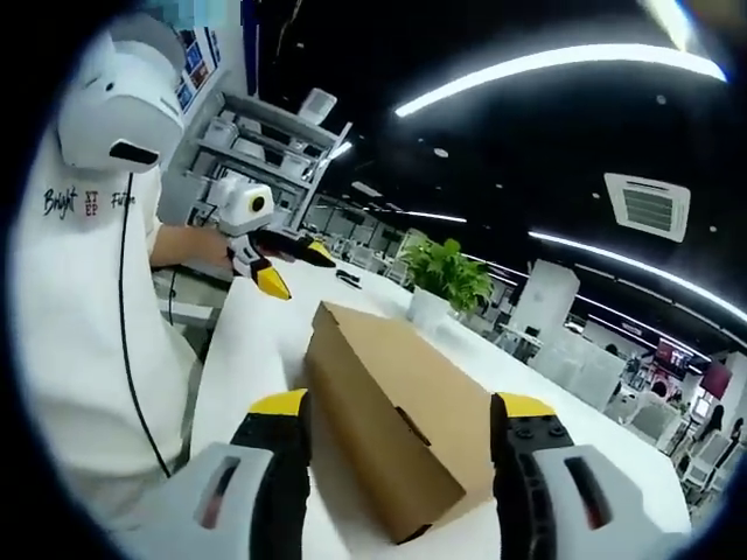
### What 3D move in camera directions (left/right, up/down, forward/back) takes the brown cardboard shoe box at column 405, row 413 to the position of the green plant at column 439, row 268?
right by 15.3 cm, up by 15.0 cm, forward by 66.2 cm

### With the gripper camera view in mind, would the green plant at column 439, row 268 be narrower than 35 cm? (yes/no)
yes

